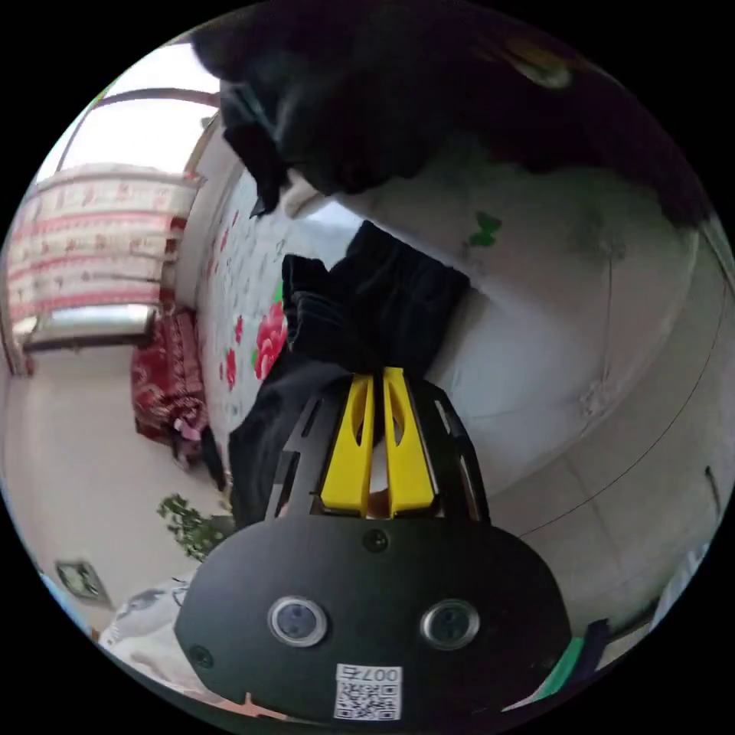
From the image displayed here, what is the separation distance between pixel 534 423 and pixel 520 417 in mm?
12

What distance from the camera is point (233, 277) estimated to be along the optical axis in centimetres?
63.1

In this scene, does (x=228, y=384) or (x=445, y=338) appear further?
(x=228, y=384)

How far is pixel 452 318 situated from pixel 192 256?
73.91 inches

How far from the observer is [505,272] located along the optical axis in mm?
139

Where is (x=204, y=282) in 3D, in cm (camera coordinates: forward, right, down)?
(114.6, -114.9, -65.3)

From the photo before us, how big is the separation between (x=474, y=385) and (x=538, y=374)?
0.174 ft

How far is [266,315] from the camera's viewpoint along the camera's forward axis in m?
0.416

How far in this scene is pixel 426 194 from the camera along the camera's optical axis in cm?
17.5

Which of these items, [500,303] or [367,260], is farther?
[367,260]

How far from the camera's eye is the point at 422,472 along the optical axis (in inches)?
2.61

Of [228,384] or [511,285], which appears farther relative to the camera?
[228,384]

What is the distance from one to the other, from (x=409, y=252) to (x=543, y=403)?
172 mm

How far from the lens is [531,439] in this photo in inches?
5.22

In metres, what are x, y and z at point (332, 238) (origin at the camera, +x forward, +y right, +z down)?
(0.272, -0.054, -0.201)

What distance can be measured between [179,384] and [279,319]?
1.300 m

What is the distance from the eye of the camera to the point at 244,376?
529 millimetres

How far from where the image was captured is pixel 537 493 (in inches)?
4.93

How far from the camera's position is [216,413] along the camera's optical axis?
87.2 centimetres

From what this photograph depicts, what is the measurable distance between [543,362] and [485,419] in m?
0.065

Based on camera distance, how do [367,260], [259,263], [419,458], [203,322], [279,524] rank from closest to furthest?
[279,524]
[419,458]
[367,260]
[259,263]
[203,322]

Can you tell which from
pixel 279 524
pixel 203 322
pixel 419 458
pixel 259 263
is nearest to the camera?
pixel 279 524

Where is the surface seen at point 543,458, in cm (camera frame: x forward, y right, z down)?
(12.6, 13.5, 6.3)
